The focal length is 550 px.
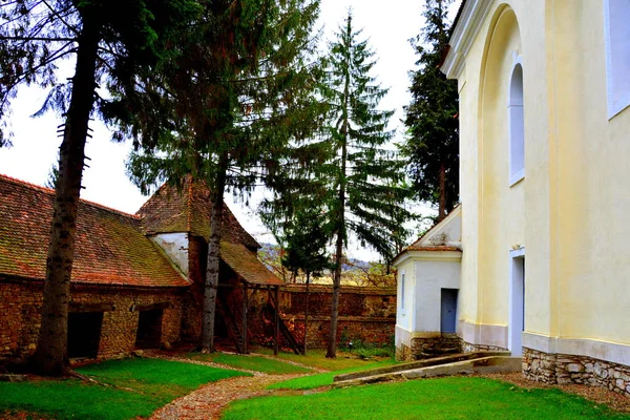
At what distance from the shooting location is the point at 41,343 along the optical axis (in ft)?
37.2

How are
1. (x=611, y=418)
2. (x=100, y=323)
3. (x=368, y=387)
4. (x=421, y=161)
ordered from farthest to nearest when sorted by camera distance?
(x=421, y=161)
(x=100, y=323)
(x=368, y=387)
(x=611, y=418)

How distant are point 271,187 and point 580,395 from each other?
1414 centimetres

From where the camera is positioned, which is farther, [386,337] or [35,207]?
[386,337]

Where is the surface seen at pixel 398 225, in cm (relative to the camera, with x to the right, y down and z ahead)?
(414, 75, 2744)

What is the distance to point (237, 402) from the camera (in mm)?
11602

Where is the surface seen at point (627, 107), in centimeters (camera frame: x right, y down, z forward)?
(460, -151, 815)

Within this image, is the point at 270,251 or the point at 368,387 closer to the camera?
the point at 368,387

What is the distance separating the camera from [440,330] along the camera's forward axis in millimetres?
17906

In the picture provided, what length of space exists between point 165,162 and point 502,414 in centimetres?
1413

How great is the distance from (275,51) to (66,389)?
11.9 metres

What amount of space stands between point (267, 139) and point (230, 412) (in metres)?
10.2

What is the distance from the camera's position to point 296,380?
15141 millimetres

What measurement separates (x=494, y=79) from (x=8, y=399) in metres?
13.5

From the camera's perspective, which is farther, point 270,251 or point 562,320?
point 270,251

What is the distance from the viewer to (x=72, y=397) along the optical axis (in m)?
9.85

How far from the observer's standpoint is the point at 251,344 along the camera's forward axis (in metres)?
25.8

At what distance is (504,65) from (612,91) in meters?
6.46

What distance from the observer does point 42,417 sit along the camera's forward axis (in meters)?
8.43

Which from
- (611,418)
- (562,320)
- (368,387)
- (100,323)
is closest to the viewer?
(611,418)

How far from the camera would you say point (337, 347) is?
2942cm

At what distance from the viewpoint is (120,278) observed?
17.7 m

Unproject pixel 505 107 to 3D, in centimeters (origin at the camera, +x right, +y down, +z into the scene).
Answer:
(505, -271, 1469)
